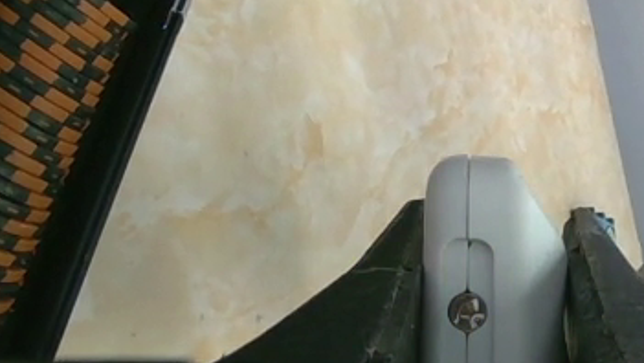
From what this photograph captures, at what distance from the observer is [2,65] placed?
8.82 inches

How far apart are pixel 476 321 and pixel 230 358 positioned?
0.111 ft

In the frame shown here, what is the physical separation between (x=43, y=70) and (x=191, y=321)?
11.7 centimetres

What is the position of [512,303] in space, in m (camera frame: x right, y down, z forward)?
(0.025, 0.016, 0.103)

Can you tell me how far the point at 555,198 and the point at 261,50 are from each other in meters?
0.306

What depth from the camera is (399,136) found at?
427 millimetres

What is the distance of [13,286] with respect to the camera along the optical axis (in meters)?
0.222

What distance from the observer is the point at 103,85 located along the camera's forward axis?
25.5 centimetres

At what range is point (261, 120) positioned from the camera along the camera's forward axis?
0.350m

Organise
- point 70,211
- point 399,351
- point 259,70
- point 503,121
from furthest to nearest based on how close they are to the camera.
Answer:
point 503,121
point 259,70
point 70,211
point 399,351

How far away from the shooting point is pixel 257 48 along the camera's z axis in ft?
1.158

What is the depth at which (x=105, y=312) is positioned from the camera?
0.928 ft

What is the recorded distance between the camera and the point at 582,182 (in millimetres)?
620

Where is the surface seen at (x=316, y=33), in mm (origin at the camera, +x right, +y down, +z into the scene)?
(-2, -71, 385)

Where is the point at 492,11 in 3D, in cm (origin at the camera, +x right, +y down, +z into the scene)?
(11.8, -11.8, 53.8)

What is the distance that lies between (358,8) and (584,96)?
12.42 inches

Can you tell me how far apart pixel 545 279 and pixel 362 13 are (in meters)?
0.327

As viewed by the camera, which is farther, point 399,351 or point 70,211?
point 70,211

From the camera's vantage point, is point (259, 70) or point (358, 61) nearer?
point (259, 70)

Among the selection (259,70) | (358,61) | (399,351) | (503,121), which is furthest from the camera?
(503,121)

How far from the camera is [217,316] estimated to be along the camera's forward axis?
0.318 meters

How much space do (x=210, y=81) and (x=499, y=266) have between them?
242 millimetres
